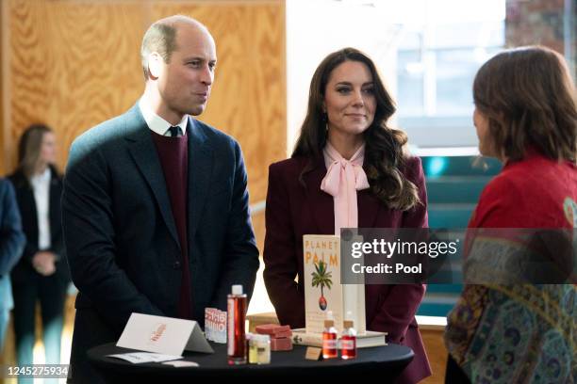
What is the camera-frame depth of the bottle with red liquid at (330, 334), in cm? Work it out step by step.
Opposite edges: (330, 310), (330, 359)
True span across the view ≈ 12.7 cm
Span in the image = 359 − 310 = 49 px
Focal length ≈ 2040 px
Distance = focal length × true span / span in the image = 2040 × 12.7 / 49 = 528.7 cm
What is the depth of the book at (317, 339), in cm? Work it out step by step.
Opposite edges: (292, 336), (385, 340)
True span across the view ≈ 26.3 cm
Span in the image = √((385 − 292)² + (340 − 336)²) = 93 px
Distance = focal length × true span / span in the image = 2040 × 26.3 / 93 = 576.9 cm
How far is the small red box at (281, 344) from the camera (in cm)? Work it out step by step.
Opposite edges: (270, 344), (292, 344)
True span across the view ≈ 6.0 cm
Span in the image = 292 − 270 = 22 px
Distance = focal length × true span / span in the image = 2040 × 6.0 / 22 = 556.4 cm
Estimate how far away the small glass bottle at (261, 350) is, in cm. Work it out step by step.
Opposite edges: (259, 334), (259, 364)
True span across the view ≈ 7.8 cm
Span in the image = 364 − 334 = 30 px
Distance = focal length × true span / span in the image = 2040 × 7.8 / 30 = 530.4 cm
